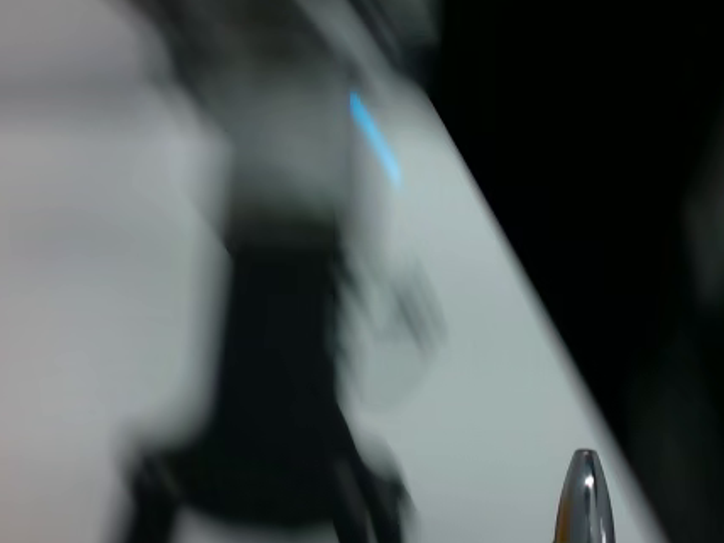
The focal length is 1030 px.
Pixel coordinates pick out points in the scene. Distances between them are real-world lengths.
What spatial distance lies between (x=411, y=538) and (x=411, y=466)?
0.040m

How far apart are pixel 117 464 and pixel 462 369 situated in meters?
0.183

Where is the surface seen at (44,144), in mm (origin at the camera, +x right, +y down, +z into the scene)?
(-195, -78, 635)

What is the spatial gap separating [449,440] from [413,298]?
0.329 ft

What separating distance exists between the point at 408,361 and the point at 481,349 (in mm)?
41

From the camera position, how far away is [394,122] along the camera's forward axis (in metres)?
0.696

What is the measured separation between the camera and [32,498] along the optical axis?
0.444m

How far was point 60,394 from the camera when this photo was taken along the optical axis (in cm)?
48.9

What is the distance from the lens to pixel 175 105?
683 mm

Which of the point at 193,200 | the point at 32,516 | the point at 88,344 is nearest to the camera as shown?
the point at 32,516

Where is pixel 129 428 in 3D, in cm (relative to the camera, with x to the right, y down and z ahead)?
(-11.0, 7.4, 48.0)

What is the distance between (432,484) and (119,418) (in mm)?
151

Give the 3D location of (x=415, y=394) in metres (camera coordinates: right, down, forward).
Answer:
(0.027, 0.062, 0.519)

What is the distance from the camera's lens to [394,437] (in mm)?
496

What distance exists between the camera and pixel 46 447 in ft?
1.526

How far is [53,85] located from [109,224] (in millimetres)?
149

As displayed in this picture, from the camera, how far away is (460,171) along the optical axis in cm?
66.3

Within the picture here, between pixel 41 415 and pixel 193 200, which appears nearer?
pixel 41 415

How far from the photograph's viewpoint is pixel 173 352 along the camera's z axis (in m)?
0.520

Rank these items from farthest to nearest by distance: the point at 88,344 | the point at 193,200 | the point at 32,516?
the point at 193,200 → the point at 88,344 → the point at 32,516

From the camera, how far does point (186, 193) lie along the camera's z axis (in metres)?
0.616

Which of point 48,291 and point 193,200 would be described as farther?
point 193,200
